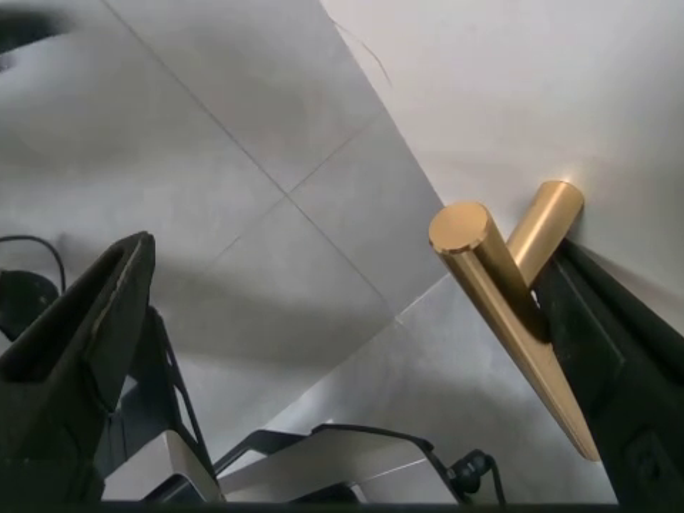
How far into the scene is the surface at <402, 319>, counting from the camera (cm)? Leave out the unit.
93.4
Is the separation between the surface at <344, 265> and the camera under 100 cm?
yes
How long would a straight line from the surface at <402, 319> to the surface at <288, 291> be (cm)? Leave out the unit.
25.0
